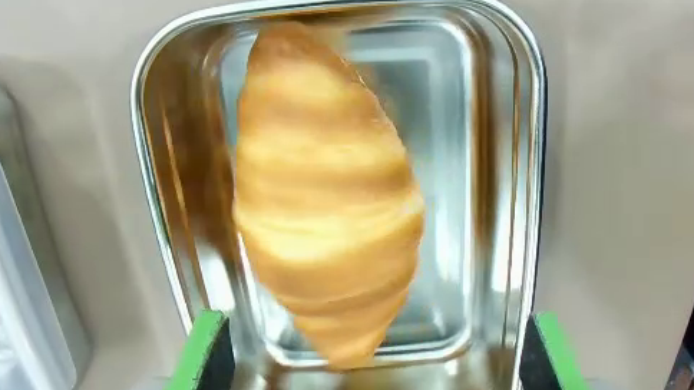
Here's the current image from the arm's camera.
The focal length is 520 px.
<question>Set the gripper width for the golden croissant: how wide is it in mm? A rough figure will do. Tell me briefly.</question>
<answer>Probably around 65 mm.</answer>
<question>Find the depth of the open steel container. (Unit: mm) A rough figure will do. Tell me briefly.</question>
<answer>Roughly 178 mm from the viewpoint.</answer>
